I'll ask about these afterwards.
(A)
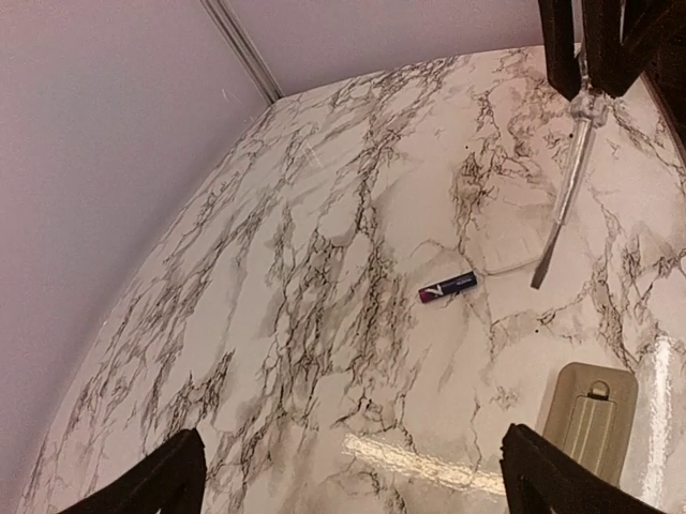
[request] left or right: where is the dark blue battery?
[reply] right
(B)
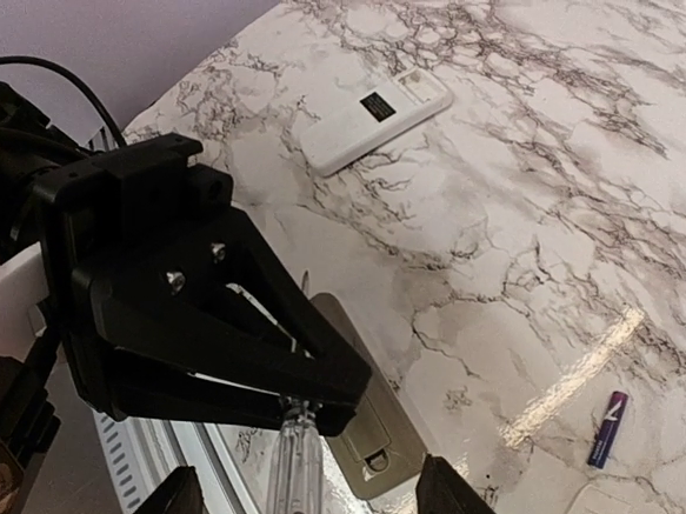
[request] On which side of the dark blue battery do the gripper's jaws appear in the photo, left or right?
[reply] left
